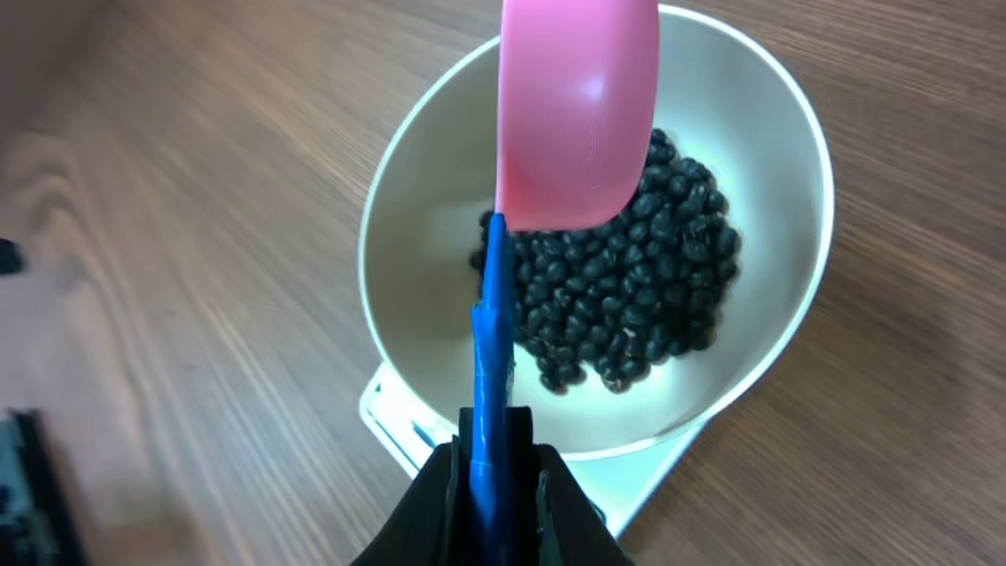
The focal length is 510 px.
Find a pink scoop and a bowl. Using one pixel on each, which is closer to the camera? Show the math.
Pink scoop: at (577, 44), depth ≈ 10.9 cm
Bowl: at (734, 112), depth ≈ 18.7 cm
Compare the depths: 10.9 < 18.7
Answer: pink scoop
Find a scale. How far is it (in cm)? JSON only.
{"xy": [620, 480], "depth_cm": 22.1}
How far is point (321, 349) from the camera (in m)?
0.343
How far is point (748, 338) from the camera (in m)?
0.175
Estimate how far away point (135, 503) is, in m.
0.386
